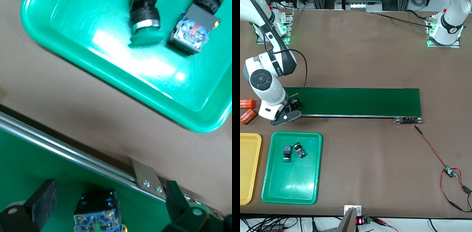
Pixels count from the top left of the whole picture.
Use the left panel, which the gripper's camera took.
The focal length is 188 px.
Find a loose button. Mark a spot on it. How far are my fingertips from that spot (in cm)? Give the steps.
Where the fingertips would meet: at (113, 184), depth ~ 16.4 cm
Loose button: at (96, 215), depth ~ 15.1 cm
Ahead = object depth - fingertip depth = 15.1 - 16.4 = -1.3 cm
Right of the fingertips ~ -1.3 cm
Down from the fingertips ~ 2.0 cm
Total distance = sqrt(ahead**2 + right**2 + down**2) = sqrt((-1.3)**2 + (-1.3)**2 + 2.0**2) = 2.7 cm
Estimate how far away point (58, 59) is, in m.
0.220
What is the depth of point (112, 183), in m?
0.175
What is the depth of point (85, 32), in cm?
21.6
